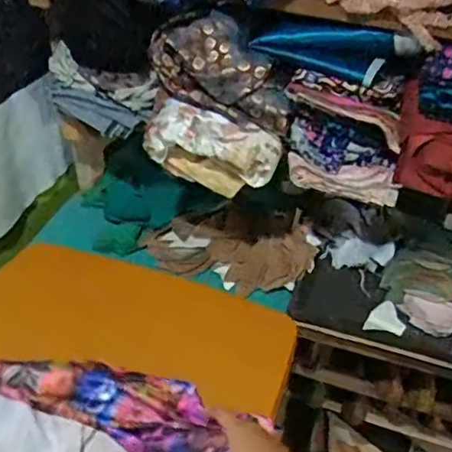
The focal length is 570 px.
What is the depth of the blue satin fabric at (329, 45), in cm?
80.2
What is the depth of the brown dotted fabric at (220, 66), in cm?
83.9
